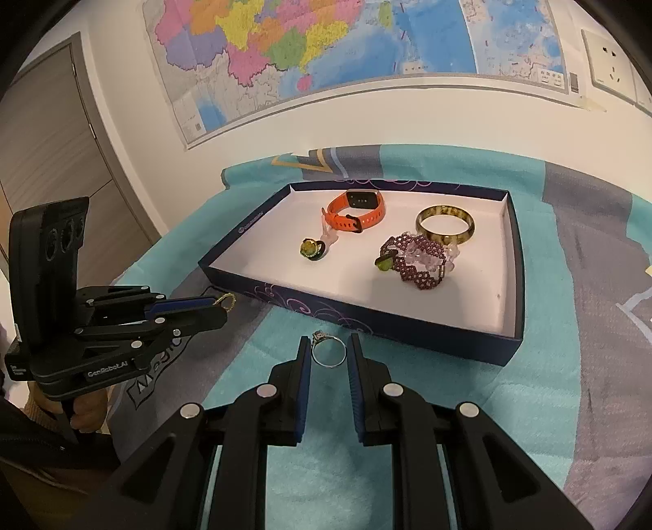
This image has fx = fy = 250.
Find how much deeper the surface at <375, 205> is than the surface at <133, 356> in this image.

My estimate is 0.18 m.

How far does the camera sit from the surface at <304, 282>?

Roughly 0.23 m from the viewpoint.

Need depth of the surface at <239, 88> from the camera.

Maybe 0.39 m.

From the viewpoint of this shot, is the surface at <290, 89> under 0.64 m away?

yes

The surface at <287, 370> is how far from the camera?

I'd say 0.09 m.

How far does the camera sit from the surface at <520, 425>?

I'd estimate 0.09 m.

